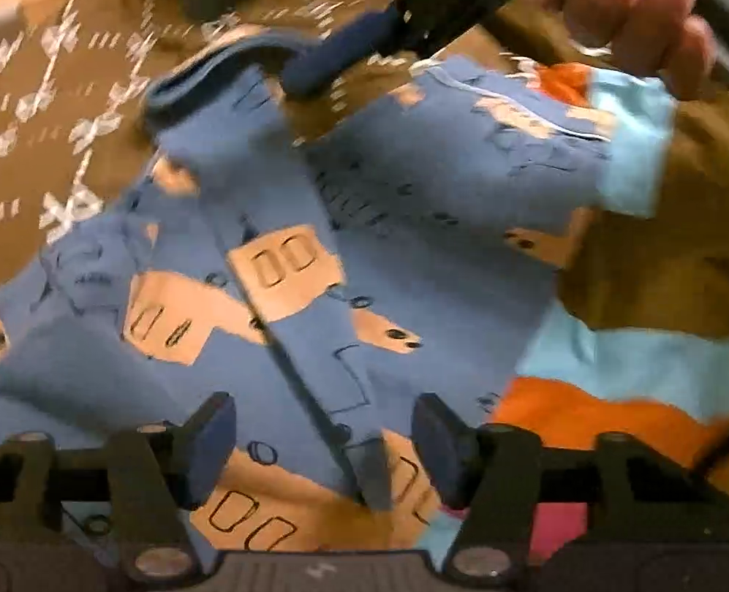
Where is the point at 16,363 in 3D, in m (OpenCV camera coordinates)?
(-0.123, 0.025, 0.164)

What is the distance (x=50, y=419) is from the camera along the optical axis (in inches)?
6.49

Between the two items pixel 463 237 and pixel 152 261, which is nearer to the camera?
pixel 152 261

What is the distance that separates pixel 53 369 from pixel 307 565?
0.481 ft

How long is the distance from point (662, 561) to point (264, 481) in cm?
13.3

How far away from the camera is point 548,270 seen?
246 millimetres

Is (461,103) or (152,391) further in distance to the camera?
(461,103)

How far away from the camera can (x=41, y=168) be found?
247mm

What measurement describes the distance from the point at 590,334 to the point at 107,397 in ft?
0.66

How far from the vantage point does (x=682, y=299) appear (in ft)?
0.74

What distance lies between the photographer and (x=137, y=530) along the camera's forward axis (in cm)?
6.8

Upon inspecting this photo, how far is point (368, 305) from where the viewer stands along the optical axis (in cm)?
23.9

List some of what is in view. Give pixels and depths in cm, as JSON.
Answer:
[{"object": "curled cuff", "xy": [209, 81], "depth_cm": 26.3}, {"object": "multicoloured bedspread", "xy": [684, 242], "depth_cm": 24.2}]

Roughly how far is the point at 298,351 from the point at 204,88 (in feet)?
0.51

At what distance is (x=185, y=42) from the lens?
1.140 ft

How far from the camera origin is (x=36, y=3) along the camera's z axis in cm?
36.7

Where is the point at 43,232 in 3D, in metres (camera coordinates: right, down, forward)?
(-0.146, -0.028, 0.217)

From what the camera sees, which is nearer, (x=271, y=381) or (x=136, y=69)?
(x=271, y=381)
